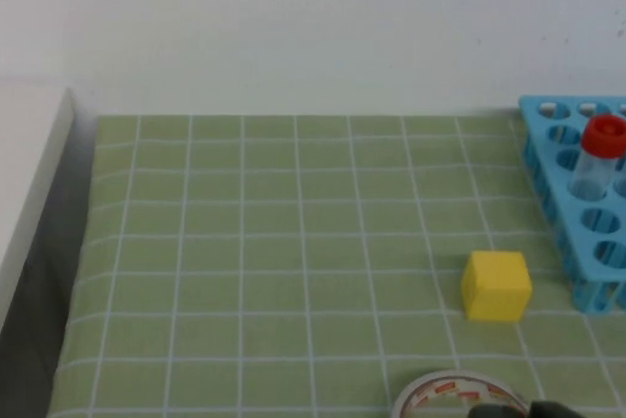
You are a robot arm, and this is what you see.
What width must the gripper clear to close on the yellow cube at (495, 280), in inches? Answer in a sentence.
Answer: The real width of the yellow cube at (495, 280) is roughly 1.9 in.
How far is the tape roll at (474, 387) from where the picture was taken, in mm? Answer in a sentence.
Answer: The camera sees the tape roll at (474, 387) at a depth of 497 mm.
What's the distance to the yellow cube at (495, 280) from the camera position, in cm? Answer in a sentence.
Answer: From the viewpoint of this photo, the yellow cube at (495, 280) is 53.2 cm away.
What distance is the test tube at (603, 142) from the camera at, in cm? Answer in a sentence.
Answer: In this image, the depth of the test tube at (603, 142) is roughly 52.9 cm.
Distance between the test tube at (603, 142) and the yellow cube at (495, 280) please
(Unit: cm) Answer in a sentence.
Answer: The real-world distance between the test tube at (603, 142) and the yellow cube at (495, 280) is approximately 12.4 cm.
